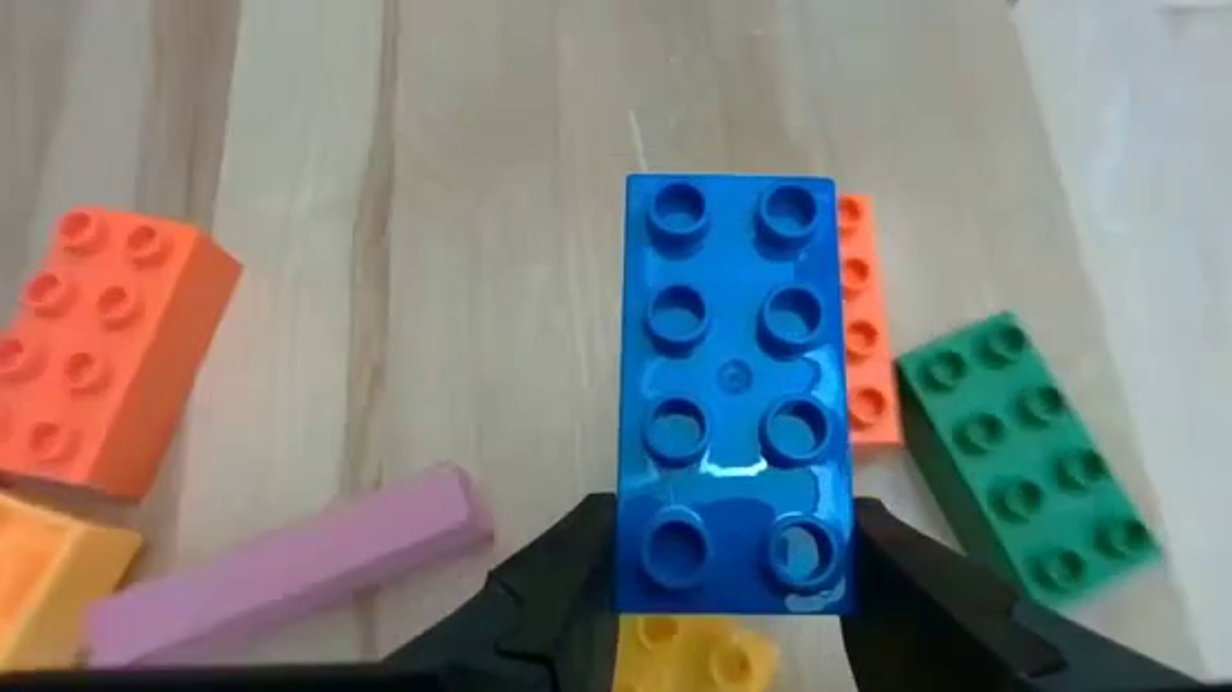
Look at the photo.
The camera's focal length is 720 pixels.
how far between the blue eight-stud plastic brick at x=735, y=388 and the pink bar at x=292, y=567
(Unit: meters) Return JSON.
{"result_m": 0.101}
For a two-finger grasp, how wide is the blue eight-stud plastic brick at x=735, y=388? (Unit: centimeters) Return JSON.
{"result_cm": 3.1}
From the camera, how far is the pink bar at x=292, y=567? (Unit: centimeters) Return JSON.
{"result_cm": 14.2}
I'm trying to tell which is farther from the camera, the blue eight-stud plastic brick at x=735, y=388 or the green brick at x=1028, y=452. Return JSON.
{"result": "green brick"}
